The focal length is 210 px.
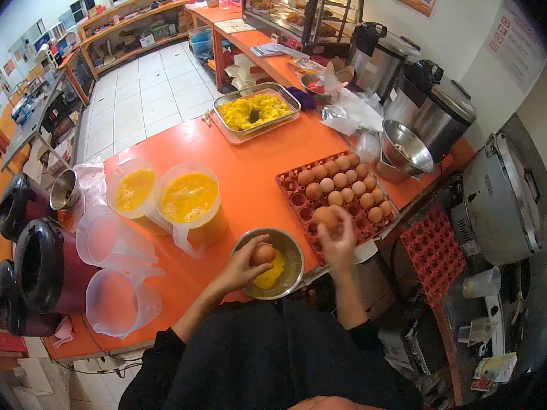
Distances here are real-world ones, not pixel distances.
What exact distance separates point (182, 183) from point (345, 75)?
33.83 inches

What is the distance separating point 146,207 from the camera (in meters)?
0.358

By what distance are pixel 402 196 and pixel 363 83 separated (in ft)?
1.898

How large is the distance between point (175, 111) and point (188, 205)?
1.949 m

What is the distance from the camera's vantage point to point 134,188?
1.266 feet

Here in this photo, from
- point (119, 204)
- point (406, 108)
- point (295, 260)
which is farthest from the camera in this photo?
point (406, 108)

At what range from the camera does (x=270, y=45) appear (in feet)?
3.359

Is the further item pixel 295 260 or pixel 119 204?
pixel 295 260

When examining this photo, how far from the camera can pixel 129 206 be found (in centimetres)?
37.4

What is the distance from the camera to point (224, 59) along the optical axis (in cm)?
167.0

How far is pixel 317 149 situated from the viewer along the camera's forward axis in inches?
26.87

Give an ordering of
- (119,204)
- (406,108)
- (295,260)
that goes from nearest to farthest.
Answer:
(119,204) < (295,260) < (406,108)

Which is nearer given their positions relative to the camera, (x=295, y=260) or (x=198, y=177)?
(x=198, y=177)

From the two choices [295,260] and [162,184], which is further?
[295,260]

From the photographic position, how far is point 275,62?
992 millimetres

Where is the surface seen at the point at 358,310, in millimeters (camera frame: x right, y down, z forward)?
(189, 229, 391)

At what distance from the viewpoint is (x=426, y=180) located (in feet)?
2.457

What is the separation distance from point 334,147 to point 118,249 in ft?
2.274

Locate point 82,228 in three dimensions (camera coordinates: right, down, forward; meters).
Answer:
(-0.450, 0.058, 0.341)

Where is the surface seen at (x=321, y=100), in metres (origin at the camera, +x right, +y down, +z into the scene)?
(0.205, -0.439, 0.790)

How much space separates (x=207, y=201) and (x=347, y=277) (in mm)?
320

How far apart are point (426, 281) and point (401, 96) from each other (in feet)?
2.278

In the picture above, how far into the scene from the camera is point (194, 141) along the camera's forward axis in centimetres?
157.7
